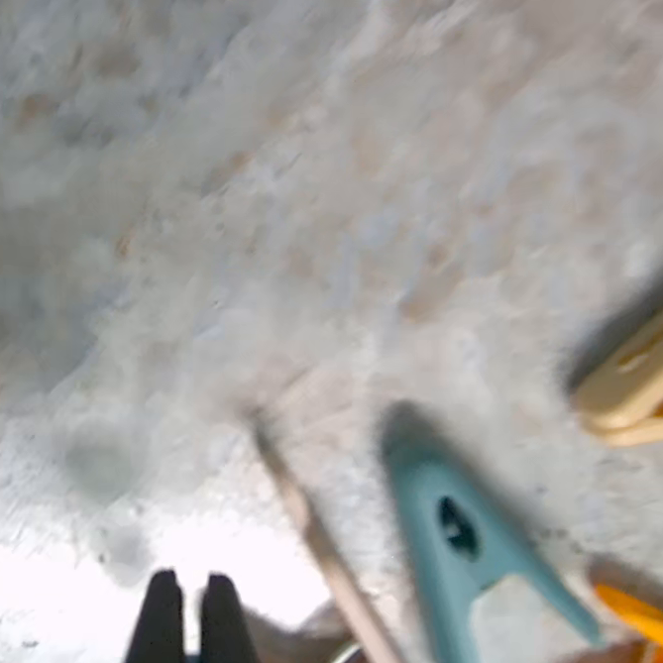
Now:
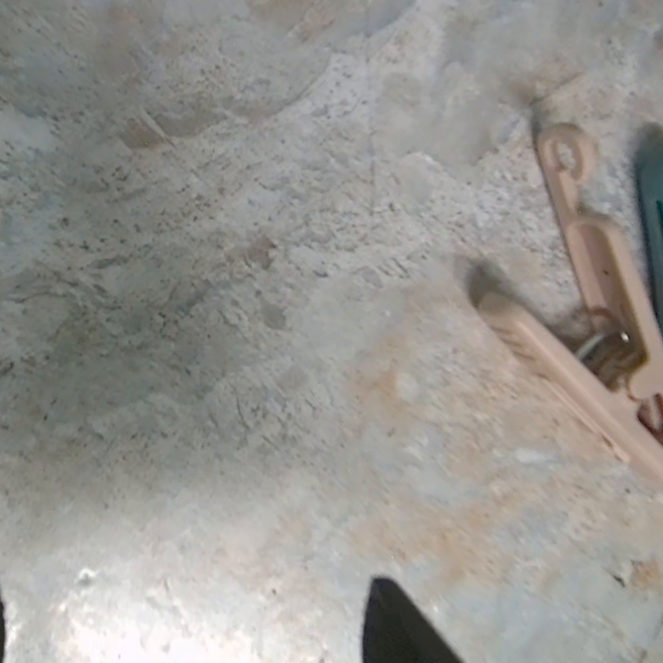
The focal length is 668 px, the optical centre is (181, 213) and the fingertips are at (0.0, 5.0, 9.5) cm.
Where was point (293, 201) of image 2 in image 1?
out of view
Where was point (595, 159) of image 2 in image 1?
[335, 454]
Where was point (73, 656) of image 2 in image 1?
out of view
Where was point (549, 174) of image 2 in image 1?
[281, 486]
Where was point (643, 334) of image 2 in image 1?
out of view
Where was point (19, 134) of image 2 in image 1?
out of view
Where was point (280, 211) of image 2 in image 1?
out of view
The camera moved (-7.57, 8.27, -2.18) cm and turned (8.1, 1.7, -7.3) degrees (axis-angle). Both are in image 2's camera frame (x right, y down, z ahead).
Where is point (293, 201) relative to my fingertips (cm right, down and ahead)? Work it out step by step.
Same point in image 1: out of view, so can't triangulate
Depth by eye ≈ 14.2 cm
Right of the camera = (x − centre x) × depth / focal length = (293 − 181) × 14.2 / 668 = 2.4 cm
Down from the camera = (y − centre y) × depth / focal length = (201 − 213) × 14.2 / 668 = -0.3 cm
From the fingertips = (right, down, depth) − fingertips = (2.4, -0.3, 14.2) − (0.0, 5.0, 9.5) = (2.4, -5.3, 4.7) cm
If I closed now, would that point be between the fingertips? no
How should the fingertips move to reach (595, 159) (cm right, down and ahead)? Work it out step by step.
Same point in image 1: (335, 454)
Lens distortion: small
With the camera's turn undone = (335, 454) rotated by (-8.1, -1.7, 7.3) degrees = (284, 583)
Shift in y = 583 − 159 = 424 px
Pixels from centre = 583 − 213 = 370 px
Depth = (focal length × move down − pixels from centre × move ahead) / shift = (668 × 8.27 − 370 × (-2.18)) / 424 = (5524.36 − (-806.6)) / 424 = 6330.96 / 424 = 14.9 cm
Right of the camera = (x − centre x) × depth / focal length = (595 − 181) × 14.9 / 668 = 9.2 cm
Down from the camera = (y − centre y) × depth / focal length = (159 − 213) × 14.9 / 668 = -1.2 cm
From the fingertips = (right, down, depth) − fingertips = (9.2, -1.2, 14.9) − (0.0, 5.0, 9.5) = (9.2, -6.2, 5.4) cm
If I closed now, would that point be between the fingertips? no
